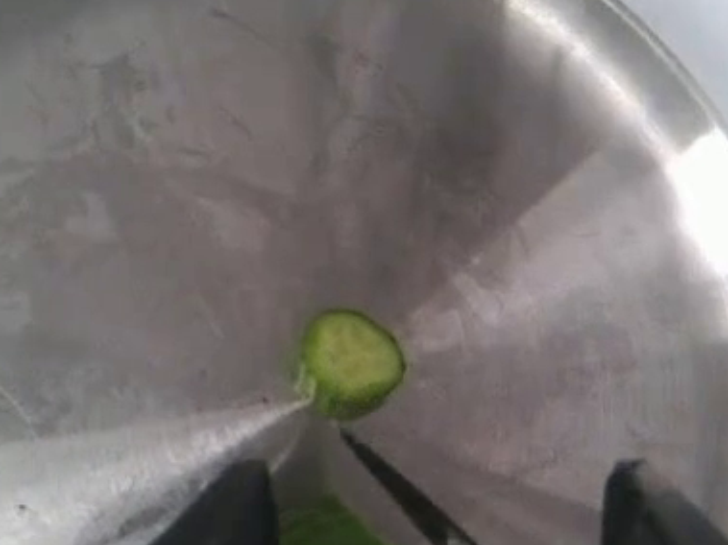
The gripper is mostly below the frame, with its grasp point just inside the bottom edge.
Measured only along the gripper's pointing direction, how far away from the fingertips is the plate at (x=48, y=150)? Measure in centimeters. Return JSON. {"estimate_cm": 10.8}
Please report the up or down distance, in the wrist camera image, between the gripper's pointing line and the plate at (x=48, y=150). Measure in centimeters. Return JSON. Count up as positive. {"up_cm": 2.4}
Figure out whether the plate at (x=48, y=150) lies left or right of the hand. Return JSON. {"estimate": "left"}
Is the vegetable at (x=350, y=361) within 5cm of the gripper's line of approach? Return JSON. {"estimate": true}
Estimate the distance from the camera to the vegetable at (x=350, y=361). Measure in centimeters. Return JSON. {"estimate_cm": 20.7}
